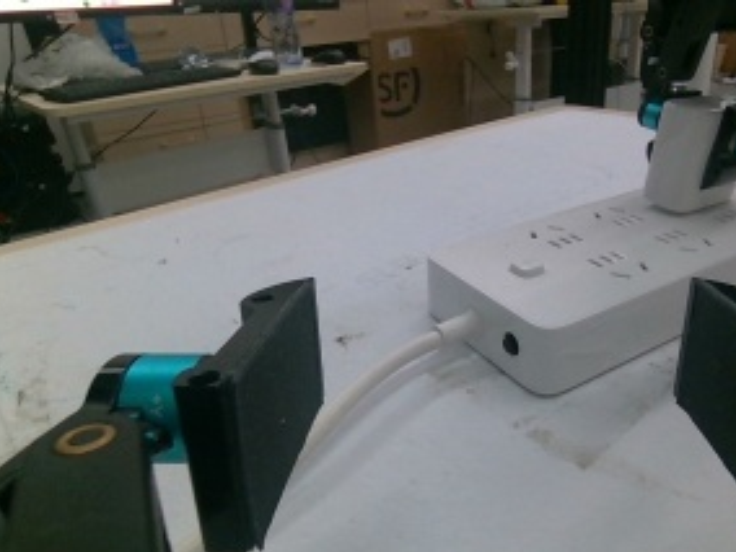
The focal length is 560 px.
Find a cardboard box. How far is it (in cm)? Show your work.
Location: (408, 99)
Edge pixels: (348, 93), (462, 83)
Apparent size = sqrt((462 - 348)^2 + (93 - 83)^2) = 114 px
Physical size: about 58.9 cm
Distance = focal length * physical size / apparent size = 560 * 58.9 / 114 = 289.3 cm
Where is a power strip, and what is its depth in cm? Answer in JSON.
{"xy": [571, 281], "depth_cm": 22.1}
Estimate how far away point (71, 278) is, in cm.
31.9
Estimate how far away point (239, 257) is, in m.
0.332
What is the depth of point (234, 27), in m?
2.298
